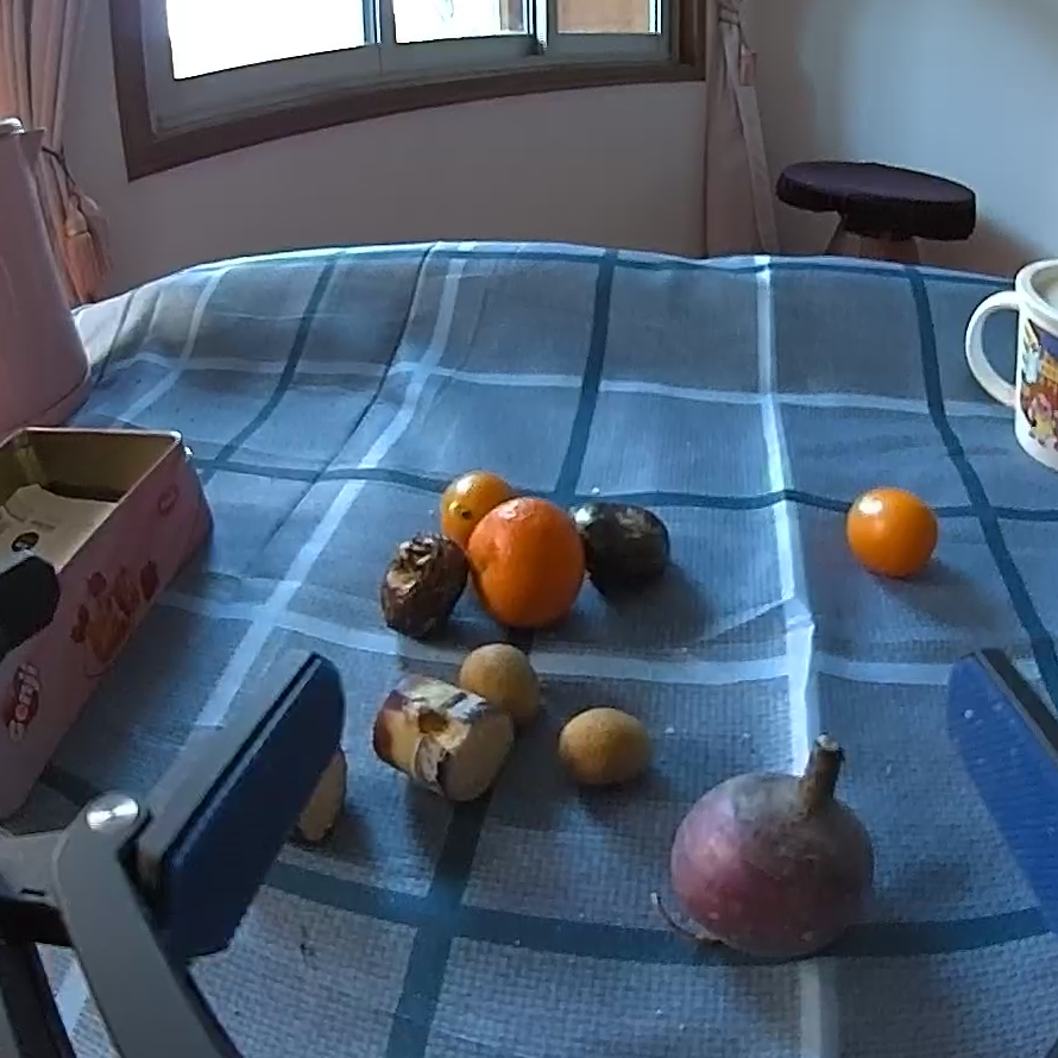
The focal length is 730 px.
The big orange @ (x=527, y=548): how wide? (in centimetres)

I'd put it at 4cm.

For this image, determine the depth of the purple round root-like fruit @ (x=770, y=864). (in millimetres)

145mm.

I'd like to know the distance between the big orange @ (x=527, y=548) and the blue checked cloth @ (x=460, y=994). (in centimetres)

Straight line: 15cm.

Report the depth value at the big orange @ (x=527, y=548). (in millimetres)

About 255mm.

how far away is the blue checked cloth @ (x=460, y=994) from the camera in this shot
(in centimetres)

I'd say 15cm.

